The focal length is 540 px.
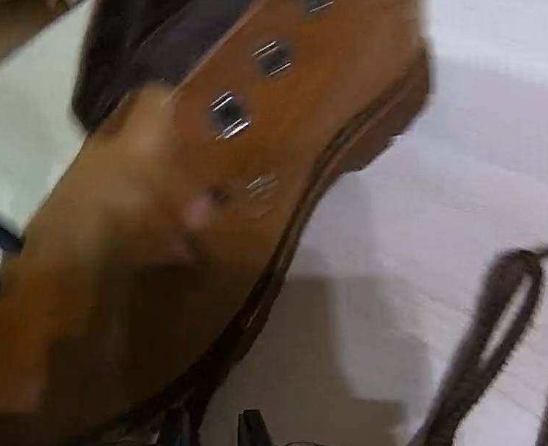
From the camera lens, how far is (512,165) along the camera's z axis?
0.20 m

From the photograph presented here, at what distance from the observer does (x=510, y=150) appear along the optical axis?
209 millimetres

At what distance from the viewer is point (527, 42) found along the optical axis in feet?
0.81

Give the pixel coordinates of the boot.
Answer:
[171,205]

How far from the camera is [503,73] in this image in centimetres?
23.6

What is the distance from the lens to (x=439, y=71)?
24.5 centimetres

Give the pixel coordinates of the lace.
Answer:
(507,305)

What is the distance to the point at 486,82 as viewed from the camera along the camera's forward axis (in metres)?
0.23
